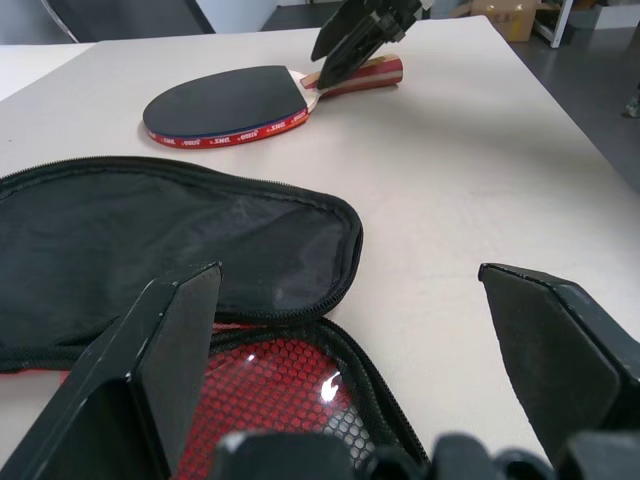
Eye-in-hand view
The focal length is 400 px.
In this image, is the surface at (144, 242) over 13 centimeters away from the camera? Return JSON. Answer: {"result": true}
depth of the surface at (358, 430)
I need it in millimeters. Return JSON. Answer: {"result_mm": 147}
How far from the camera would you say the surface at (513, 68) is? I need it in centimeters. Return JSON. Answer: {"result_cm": 38.9}
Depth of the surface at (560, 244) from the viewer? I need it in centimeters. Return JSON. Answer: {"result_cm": 21.0}
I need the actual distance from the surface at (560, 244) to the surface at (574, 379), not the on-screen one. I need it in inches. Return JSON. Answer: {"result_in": 6.6}
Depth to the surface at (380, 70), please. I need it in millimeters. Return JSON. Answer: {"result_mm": 375}
